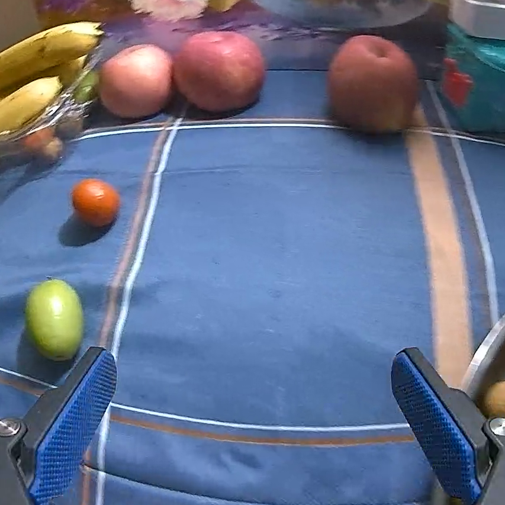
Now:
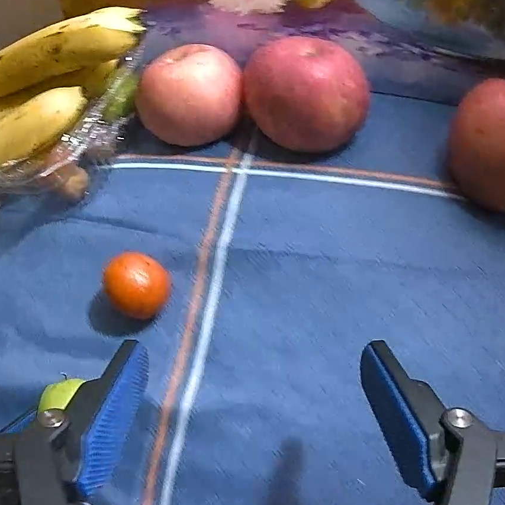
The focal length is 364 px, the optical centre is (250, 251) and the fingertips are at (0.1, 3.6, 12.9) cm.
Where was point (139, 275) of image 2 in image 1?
[95, 191]
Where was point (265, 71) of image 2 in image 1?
[186, 55]
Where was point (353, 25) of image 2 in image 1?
[254, 20]
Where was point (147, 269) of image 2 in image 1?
[101, 188]
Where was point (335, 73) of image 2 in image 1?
[237, 51]
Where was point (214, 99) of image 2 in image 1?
[153, 79]
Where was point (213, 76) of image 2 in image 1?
[152, 65]
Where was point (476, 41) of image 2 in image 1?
[352, 17]
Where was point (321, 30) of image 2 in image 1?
[231, 26]
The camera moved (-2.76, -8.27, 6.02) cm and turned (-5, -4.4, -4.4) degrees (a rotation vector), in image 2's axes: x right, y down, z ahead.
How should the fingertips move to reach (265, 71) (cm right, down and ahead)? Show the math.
Same point in image 1: (186, 55)
Lens distortion: too large to triangulate
Estimated depth ≈ 19.3 cm
Right of the camera ≈ 0.8 cm
Down from the camera ≈ -10.5 cm
Offset = (right, down, depth) − fingertips = (0.8, -10.5, 19.3) − (0.1, 3.6, 12.9) = (0.7, -14.1, 6.4) cm
Is that point where the fingertips would close? no
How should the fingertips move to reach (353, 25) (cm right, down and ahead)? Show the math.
Same point in image 1: (254, 20)
Lens distortion: too large to triangulate
Estimated depth ≈ 20.6 cm
Right of the camera ≈ 7.0 cm
Down from the camera ≈ -15.4 cm
Offset = (right, down, depth) − fingertips = (7.0, -15.4, 20.6) − (0.1, 3.6, 12.9) = (6.9, -19.0, 7.7) cm
Is that point where the fingertips would close? no
